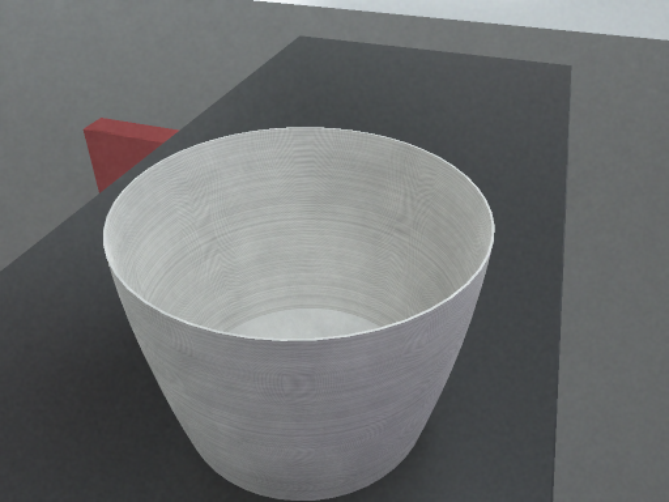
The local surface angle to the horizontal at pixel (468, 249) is 85°.
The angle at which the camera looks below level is 36°.
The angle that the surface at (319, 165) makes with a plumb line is 5°.
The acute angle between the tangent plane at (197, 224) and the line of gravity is 7°.
